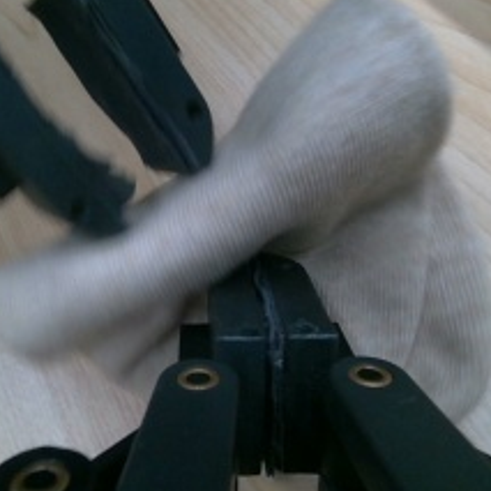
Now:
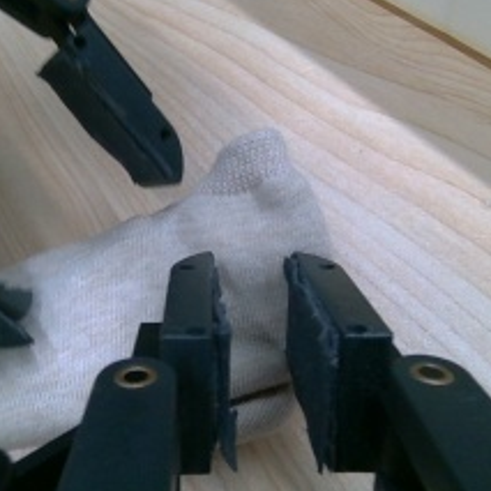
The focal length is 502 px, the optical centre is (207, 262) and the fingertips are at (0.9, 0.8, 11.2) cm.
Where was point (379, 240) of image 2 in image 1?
[450, 168]
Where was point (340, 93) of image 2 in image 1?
[416, 8]
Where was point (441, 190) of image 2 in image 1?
out of view
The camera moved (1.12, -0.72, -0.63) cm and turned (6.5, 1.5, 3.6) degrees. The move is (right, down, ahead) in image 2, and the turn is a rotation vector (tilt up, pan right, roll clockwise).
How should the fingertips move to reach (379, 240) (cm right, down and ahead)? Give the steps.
Match in image 1: (450, 168)
Lens distortion: small
With the camera's turn undone = (450, 168) rotated by (-6.5, -1.5, -3.6) degrees = (426, 213)
Disparity in x = 426 - 379 = 47 px
Pixels from centre = 426 - 207 = 219 px
Depth = (focal length · move right - pixels from centre · move ahead) / disparity = (502 · 1.12 - 219 · (-0.63)) / 47 = (562.24 - (-137.97)) / 47 = 700.21 / 47 = 14.9 cm
Right of the camera = (x - centre x) · depth / focal length = (379 - 207) · 14.9 / 502 = 5.1 cm
Down from the camera = (y - centre y) · depth / focal length = (240 - 262) · 14.9 / 502 = -0.7 cm
Offset = (right, down, depth) - fingertips = (5.1, -0.7, 14.9) - (0.9, 0.8, 11.2) = (4.2, -1.5, 3.7) cm
Would closing now pinch that exact spot? no
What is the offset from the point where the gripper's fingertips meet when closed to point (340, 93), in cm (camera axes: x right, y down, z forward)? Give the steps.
Match in image 1: (416, 8)
Lens distortion: small
With the camera's turn undone = (416, 8) rotated by (-6.5, -1.5, -3.6) degrees = (377, 67)
Disparity in x = 377 - 340 = 37 px
Pixels from centre = 377 - 207 = 170 px
Depth = (focal length · move right - pixels from centre · move ahead) / disparity = (502 · 1.12 - 170 · (-0.63)) / 37 = (562.24 - (-107.1)) / 37 = 669.34 / 37 = 18.1 cm
Right of the camera = (x - centre x) · depth / focal length = (340 - 207) · 18.1 / 502 = 4.8 cm
Down from the camera = (y - centre y) · depth / focal length = (93 - 262) · 18.1 / 502 = -6.1 cm
Offset = (right, down, depth) - fingertips = (4.8, -6.1, 18.1) - (0.9, 0.8, 11.2) = (3.9, -6.9, 6.9) cm
Would closing now pinch that exact spot? no
